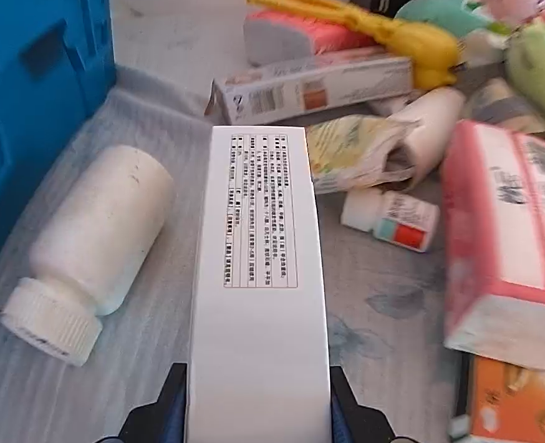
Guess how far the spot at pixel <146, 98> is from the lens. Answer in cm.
29.0 cm
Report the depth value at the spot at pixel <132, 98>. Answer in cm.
28.9 cm
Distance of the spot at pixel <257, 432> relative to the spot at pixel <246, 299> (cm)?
3.8 cm
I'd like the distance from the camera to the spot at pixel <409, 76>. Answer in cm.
26.1 cm
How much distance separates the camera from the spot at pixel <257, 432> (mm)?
88 mm
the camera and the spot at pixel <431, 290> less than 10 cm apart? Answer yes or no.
no
